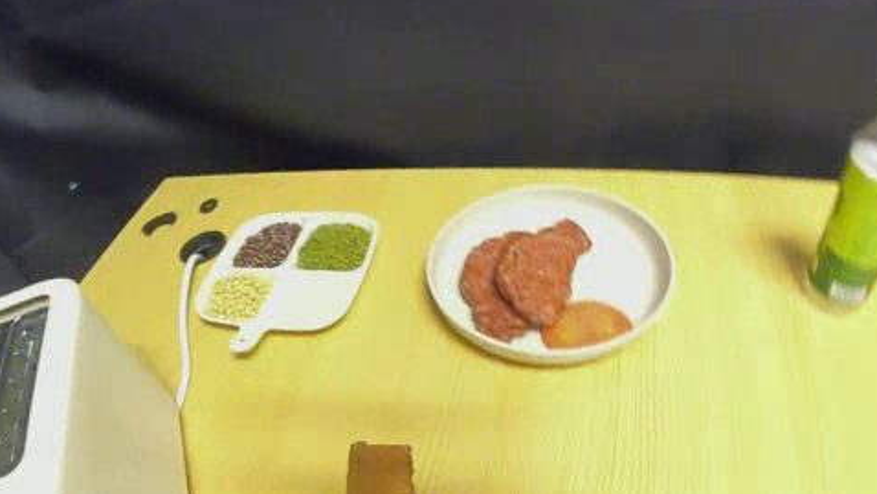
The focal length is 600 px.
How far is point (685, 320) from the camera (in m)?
0.43
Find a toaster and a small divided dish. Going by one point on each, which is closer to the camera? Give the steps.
Toaster: pixel (46, 474), depth ≈ 23.5 cm
Small divided dish: pixel (281, 281), depth ≈ 54.0 cm
Comparison: 23.5 < 54.0
Closer: toaster
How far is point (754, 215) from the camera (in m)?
0.50
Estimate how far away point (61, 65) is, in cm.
69.4
